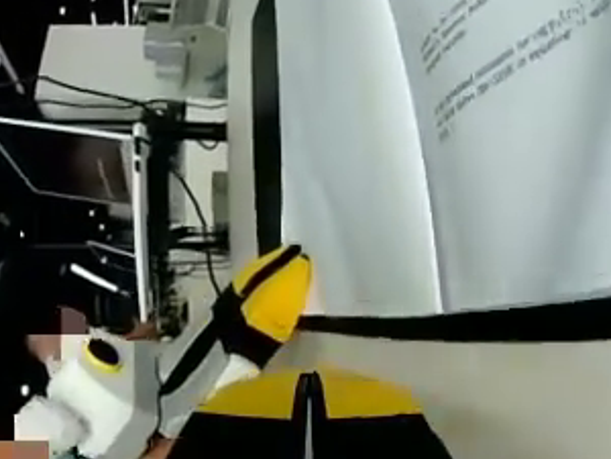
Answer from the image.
[request] Could you estimate how far pixel x=349, y=274 is from the camera?
A. 181mm
B. 102mm
[reply] A. 181mm
[request] Judging from the image, how far is pixel x=349, y=274 from pixel x=72, y=392?
A. 175mm
B. 87mm
C. 349mm
[reply] A. 175mm
[request] Need depth of pixel x=410, y=270 from the camera.
A. 278mm
B. 130mm
[reply] B. 130mm
[request] Which is farther from the spot the photo was taken from, pixel x=72, y=392 or pixel x=117, y=86?
A. pixel x=117, y=86
B. pixel x=72, y=392
[reply] A. pixel x=117, y=86
[request] At what distance from the camera does pixel x=367, y=360 appear?
A. 329mm
B. 180mm
C. 99mm
D. 600mm
[reply] B. 180mm
[request] Give the depth of pixel x=504, y=276 relative to the camera.
A. 632mm
B. 171mm
C. 89mm
D. 328mm
[reply] C. 89mm
[request] Could you estimate how far pixel x=23, y=94 is from the camera?
A. 6384mm
B. 2072mm
C. 3637mm
[reply] C. 3637mm
